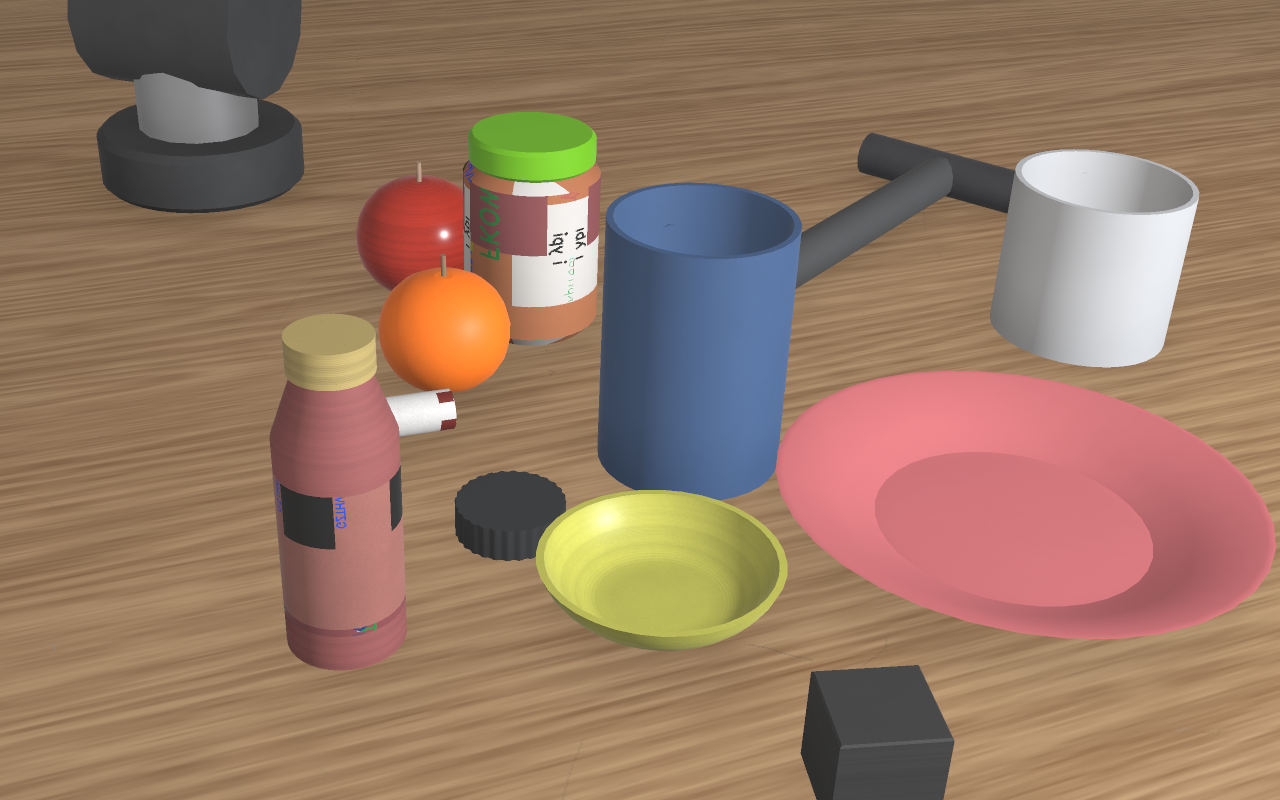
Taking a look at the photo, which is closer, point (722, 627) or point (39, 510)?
point (722, 627)

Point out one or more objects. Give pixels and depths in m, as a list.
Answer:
- cap (506, 514): 0.603 m
- bowl (661, 568): 0.593 m

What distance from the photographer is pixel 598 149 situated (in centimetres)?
101.1

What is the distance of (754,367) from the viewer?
619mm

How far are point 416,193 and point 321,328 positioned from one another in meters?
0.283

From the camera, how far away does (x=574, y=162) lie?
718 mm

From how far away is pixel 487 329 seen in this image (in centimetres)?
68.8

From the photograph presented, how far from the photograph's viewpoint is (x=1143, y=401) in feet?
2.422

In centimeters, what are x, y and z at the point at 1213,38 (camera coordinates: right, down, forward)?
(49.9, -31.4, 132.2)

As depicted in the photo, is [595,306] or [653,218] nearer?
[653,218]

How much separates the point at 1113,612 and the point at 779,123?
57.7cm

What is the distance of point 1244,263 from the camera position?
892 millimetres

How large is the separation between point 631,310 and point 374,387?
0.141 meters

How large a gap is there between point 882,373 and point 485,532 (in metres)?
0.248

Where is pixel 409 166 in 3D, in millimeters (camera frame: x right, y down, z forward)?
(-147, -149, 968)

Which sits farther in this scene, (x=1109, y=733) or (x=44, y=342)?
(x=44, y=342)

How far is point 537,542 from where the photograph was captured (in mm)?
600

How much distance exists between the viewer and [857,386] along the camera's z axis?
0.692 meters
